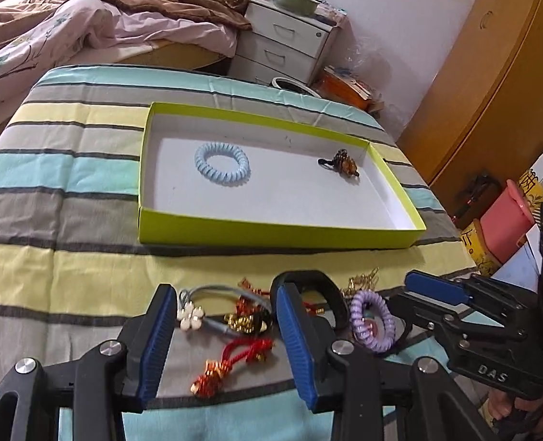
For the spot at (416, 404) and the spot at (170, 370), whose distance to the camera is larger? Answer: The spot at (170, 370)
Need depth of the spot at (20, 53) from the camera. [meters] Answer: 0.356 metres
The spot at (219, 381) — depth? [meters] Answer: 0.149 metres
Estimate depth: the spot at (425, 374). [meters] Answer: 0.067 metres
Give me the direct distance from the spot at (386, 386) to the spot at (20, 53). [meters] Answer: 0.709 metres
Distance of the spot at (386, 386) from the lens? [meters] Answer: 0.069 metres
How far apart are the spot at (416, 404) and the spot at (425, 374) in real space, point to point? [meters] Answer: 0.010 metres
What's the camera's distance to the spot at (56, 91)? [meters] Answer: 0.270 metres
